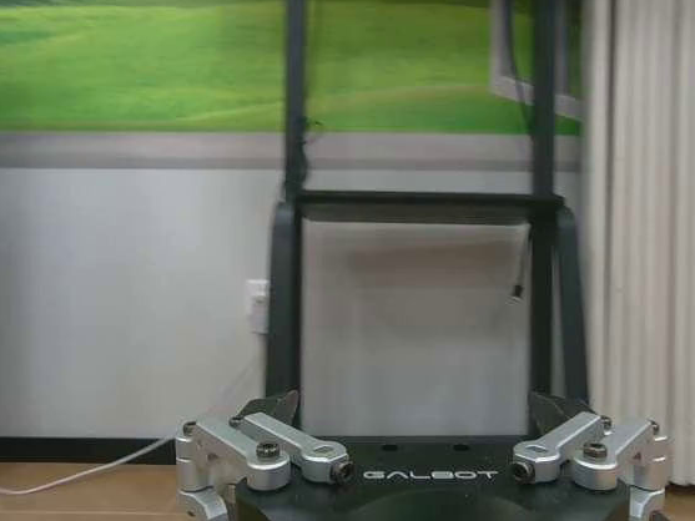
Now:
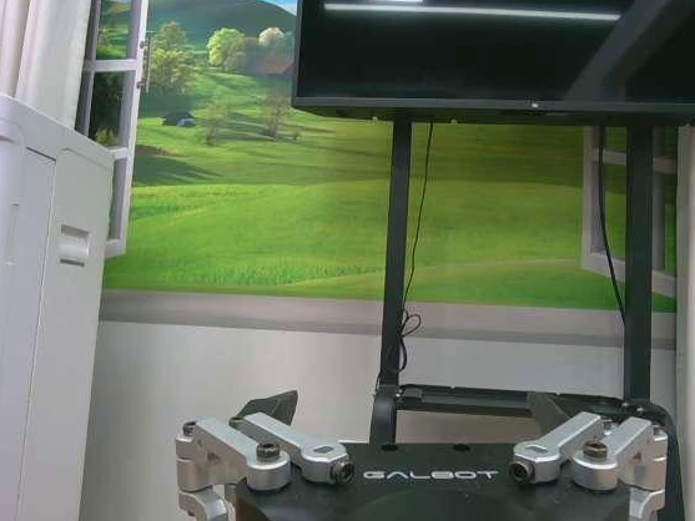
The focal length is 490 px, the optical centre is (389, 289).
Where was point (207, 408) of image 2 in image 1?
[100, 257]
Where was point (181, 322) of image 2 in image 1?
[62, 165]
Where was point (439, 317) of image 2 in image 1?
[346, 147]
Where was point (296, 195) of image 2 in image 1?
[185, 19]
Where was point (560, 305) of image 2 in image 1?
[469, 131]
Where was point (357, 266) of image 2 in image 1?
[257, 96]
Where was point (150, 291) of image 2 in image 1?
[21, 131]
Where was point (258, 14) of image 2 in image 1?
out of view
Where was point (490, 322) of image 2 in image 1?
[399, 150]
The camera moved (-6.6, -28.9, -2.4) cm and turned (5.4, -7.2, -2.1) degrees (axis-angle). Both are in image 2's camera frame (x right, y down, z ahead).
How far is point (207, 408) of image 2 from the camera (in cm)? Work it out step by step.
Match in image 1: (100, 257)
Lens distortion: small
Corrected for the turn = (100, 257) rotated by (-5.4, 7.2, 2.1) degrees = (179, 295)
Shift in y = 295 - 408 = -113 px
Pixels from centre = 295 - 289 = 6 px
Depth = (focal length * move down - pixels from centre * move ahead) / shift = (490 * (-28.9) - 6 * (-2.4)) / (-113) = (-14161 - (-14.4)) / (-113) = -14146.6 / (-113) = 125.2 cm
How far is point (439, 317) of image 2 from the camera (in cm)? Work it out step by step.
Match in image 1: (346, 147)
Lens distortion: small
Corrected for the turn = (346, 147) rotated by (-5.4, 7.2, 2.1) degrees = (412, 196)
Shift in y = 196 - 317 = -121 px
Pixels from centre = 196 - 289 = -93 px
Depth = (focal length * move down - pixels from centre * move ahead) / shift = (490 * (-28.9) - (-93) * (-2.4)) / (-121) = (-14161 - 223.2) / (-121) = -14384.2 / (-121) = 118.9 cm
